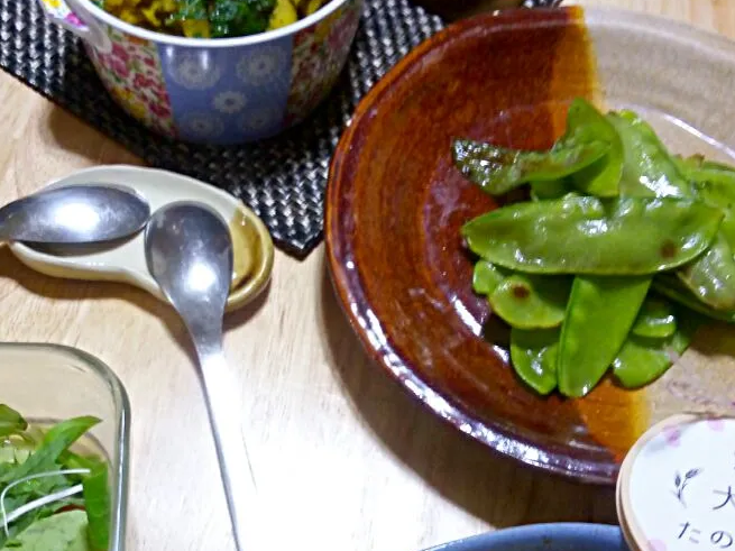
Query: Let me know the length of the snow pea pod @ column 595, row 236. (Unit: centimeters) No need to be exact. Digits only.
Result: 9
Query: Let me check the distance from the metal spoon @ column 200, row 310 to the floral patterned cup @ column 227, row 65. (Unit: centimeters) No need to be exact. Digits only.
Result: 9
